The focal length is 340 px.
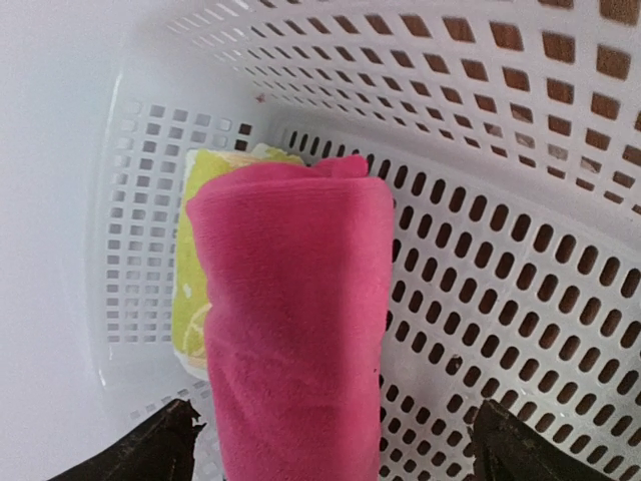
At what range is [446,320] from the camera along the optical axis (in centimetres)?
13.5

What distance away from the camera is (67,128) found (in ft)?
0.57

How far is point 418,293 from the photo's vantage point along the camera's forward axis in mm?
144

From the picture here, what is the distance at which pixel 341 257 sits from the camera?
10.6cm

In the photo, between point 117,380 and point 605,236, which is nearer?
point 605,236

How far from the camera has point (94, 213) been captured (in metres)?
0.17

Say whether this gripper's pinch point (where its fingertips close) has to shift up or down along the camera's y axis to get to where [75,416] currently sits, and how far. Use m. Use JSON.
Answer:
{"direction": "down", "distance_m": 0.077}

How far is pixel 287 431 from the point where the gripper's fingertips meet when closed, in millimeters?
31

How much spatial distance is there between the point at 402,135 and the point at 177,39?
0.12m

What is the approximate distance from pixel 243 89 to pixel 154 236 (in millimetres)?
106

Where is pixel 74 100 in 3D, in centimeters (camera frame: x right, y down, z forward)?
(-17.7, -10.4, 17.3)

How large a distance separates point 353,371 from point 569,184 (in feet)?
0.32

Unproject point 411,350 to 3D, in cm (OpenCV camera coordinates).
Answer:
(3.7, 4.5, 14.6)

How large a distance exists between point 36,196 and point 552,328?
293 mm

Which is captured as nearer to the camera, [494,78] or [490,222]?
[494,78]

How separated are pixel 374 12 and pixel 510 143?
59 mm

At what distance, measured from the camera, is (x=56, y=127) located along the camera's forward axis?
0.17 m

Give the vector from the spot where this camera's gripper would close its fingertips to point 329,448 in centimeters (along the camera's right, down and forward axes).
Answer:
(-0.1, 2.2, 1.9)

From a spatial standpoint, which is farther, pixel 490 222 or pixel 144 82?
pixel 144 82

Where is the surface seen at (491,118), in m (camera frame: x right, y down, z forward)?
(0.047, -0.038, 0.085)

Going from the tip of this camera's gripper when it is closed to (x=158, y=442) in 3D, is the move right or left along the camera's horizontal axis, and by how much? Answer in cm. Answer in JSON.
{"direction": "left", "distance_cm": 4.7}

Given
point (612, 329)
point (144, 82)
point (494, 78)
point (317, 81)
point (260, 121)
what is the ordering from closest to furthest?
point (494, 78), point (612, 329), point (317, 81), point (144, 82), point (260, 121)

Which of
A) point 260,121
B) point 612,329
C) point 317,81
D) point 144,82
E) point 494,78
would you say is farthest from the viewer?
point 260,121

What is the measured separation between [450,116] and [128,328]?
23.3cm

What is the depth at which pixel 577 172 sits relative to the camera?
81 millimetres

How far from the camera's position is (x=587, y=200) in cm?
9.1

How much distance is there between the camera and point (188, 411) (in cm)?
9.3
